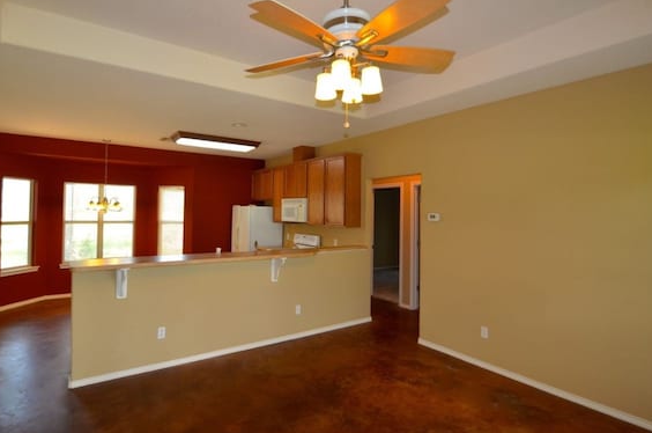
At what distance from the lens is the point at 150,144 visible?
5.73 meters

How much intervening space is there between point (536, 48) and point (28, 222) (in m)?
7.30

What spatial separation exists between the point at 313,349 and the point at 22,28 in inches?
147

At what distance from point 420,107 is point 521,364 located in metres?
2.63

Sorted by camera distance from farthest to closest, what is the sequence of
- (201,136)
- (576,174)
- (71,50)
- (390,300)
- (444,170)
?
1. (390,300)
2. (201,136)
3. (444,170)
4. (576,174)
5. (71,50)

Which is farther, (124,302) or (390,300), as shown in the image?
(390,300)

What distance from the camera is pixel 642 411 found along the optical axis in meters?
2.73

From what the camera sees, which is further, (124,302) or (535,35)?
(124,302)

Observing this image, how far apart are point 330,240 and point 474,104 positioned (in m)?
2.98

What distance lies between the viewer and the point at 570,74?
288 centimetres

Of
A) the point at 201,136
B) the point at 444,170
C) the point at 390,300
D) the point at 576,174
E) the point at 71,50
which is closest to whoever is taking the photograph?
the point at 71,50

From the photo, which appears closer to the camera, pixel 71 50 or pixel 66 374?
pixel 71 50

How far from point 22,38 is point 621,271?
15.0ft

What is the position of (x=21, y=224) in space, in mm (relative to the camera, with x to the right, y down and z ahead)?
(-4919, 117, 5677)

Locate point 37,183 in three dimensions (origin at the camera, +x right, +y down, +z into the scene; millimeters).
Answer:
(-4811, -553, 5854)

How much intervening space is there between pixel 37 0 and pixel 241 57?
142cm

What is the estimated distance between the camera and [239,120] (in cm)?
424

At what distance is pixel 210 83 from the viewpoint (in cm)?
309

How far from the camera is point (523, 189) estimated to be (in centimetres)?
337

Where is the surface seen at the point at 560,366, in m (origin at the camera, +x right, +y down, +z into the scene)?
(1.96, 1.25, 3.14)

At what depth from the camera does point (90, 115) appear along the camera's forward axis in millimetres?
3982

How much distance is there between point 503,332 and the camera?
353 cm

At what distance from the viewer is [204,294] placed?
3.70 meters
